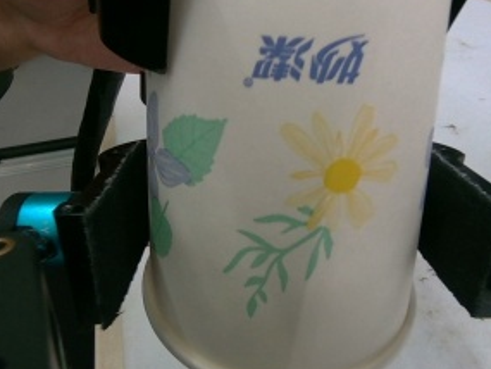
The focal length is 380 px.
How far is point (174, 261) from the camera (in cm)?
8.3
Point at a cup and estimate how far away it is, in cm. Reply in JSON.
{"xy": [286, 176], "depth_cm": 6.9}
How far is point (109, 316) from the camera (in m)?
0.079
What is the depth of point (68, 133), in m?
1.552
